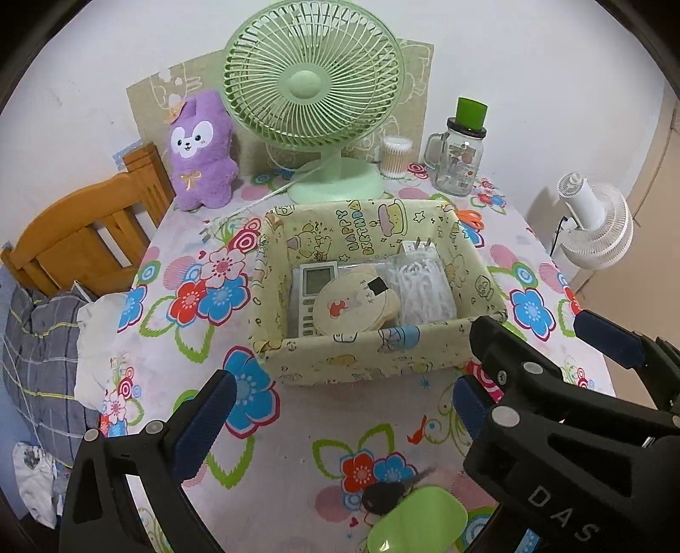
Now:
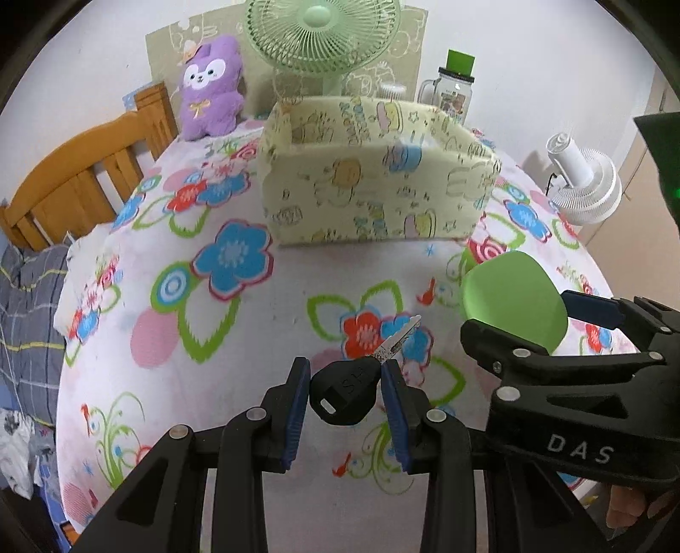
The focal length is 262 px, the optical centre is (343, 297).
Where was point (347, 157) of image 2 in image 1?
[341, 353]
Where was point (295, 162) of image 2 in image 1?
[289, 358]
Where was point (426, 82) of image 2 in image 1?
[433, 135]
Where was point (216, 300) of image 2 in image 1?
[234, 437]
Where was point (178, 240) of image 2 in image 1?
[187, 362]
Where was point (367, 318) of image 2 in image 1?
[363, 460]
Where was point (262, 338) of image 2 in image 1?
[277, 474]
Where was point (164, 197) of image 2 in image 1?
[166, 297]
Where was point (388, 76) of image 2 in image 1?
[391, 125]
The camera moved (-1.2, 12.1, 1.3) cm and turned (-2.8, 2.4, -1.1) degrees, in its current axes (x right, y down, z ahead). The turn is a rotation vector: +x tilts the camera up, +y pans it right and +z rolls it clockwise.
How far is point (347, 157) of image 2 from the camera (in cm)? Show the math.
In image 1: (341, 353)
Lens distortion: too large to triangulate
Estimated depth ≈ 15.6 cm
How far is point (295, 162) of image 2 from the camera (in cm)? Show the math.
In image 1: (289, 358)
Lens distortion: too large to triangulate
Estimated depth ≈ 15.5 cm
